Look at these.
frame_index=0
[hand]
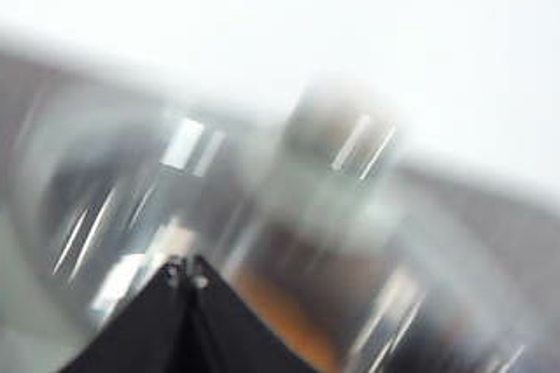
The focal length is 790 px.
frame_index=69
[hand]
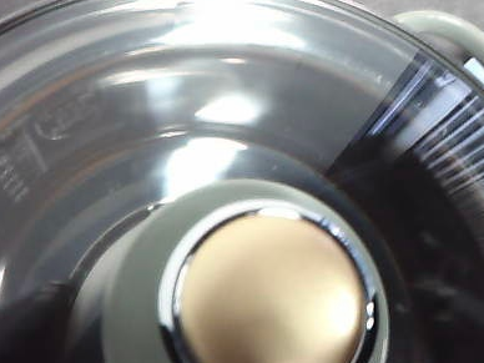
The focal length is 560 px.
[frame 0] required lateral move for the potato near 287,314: Right
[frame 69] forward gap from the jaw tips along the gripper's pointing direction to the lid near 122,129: 7.5 cm
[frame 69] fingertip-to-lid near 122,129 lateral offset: Left by 4.2 cm
